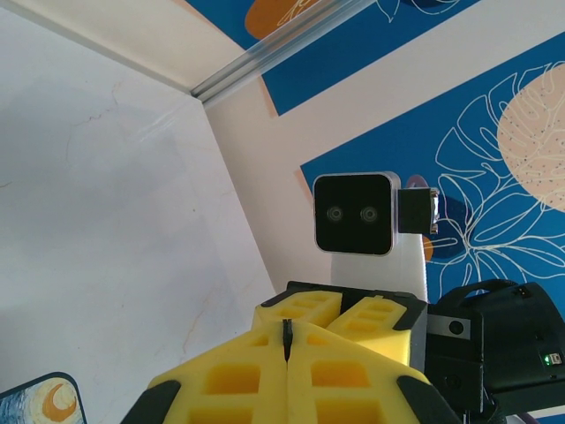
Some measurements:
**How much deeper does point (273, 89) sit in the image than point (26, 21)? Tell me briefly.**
Point (273, 89) sits deeper in the scene than point (26, 21), by 307mm.

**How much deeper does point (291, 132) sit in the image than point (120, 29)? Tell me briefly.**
Point (291, 132) sits deeper in the scene than point (120, 29), by 178mm.

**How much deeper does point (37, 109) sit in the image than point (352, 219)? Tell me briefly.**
Point (37, 109) sits deeper in the scene than point (352, 219), by 179mm.

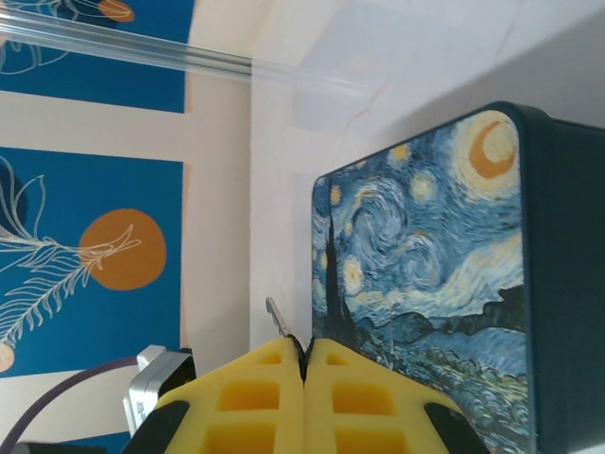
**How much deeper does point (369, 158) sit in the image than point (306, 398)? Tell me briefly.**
Point (369, 158) sits deeper in the scene than point (306, 398), by 142mm.

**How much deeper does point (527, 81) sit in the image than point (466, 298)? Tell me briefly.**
Point (527, 81) sits deeper in the scene than point (466, 298), by 60mm.

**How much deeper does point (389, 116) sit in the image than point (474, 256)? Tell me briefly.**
Point (389, 116) sits deeper in the scene than point (474, 256), by 180mm.

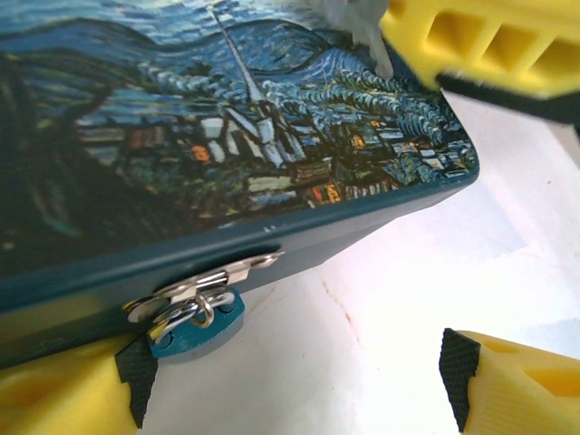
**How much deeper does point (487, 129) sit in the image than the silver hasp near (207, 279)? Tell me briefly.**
Point (487, 129) sits deeper in the scene than the silver hasp near (207, 279), by 289mm.

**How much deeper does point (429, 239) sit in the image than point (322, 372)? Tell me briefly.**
Point (429, 239) sits deeper in the scene than point (322, 372), by 78mm.

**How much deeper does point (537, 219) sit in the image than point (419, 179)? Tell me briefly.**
Point (537, 219) sits deeper in the scene than point (419, 179), by 243mm.

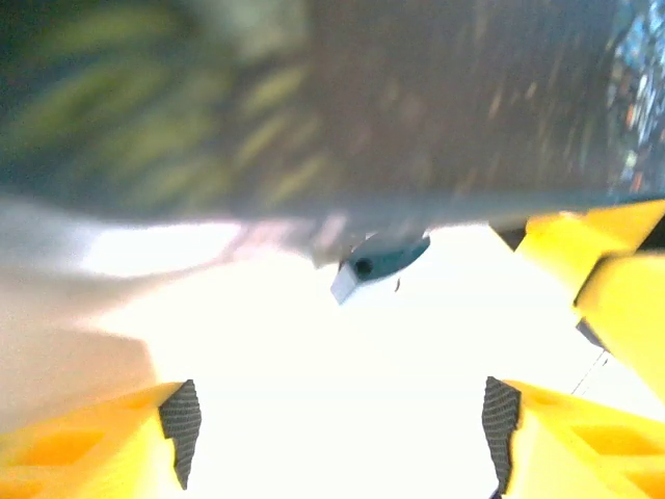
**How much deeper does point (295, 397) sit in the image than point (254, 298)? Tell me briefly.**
Point (295, 397) sits deeper in the scene than point (254, 298), by 20mm.

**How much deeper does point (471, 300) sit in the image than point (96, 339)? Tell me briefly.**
Point (471, 300) sits deeper in the scene than point (96, 339), by 128mm.

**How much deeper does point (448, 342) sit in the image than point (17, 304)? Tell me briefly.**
Point (448, 342) sits deeper in the scene than point (17, 304), by 130mm.

